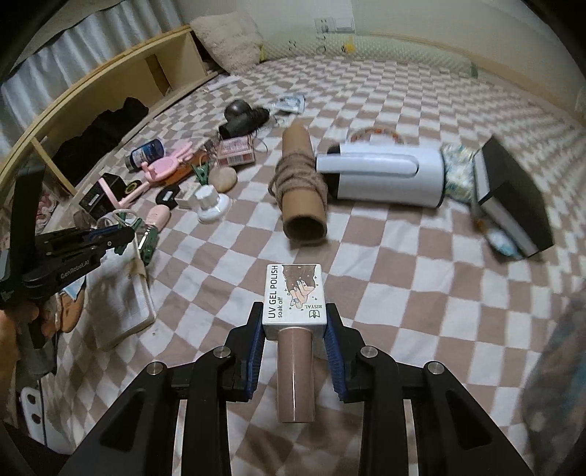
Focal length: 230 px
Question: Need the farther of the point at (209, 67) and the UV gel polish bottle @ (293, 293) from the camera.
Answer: the point at (209, 67)

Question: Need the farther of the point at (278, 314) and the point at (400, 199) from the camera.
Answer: the point at (400, 199)

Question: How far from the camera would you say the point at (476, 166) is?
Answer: 0.19 m

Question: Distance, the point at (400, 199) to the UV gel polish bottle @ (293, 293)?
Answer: 0.17 m

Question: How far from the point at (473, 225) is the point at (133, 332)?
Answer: 0.41 m

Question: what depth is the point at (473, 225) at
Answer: 0.20 m

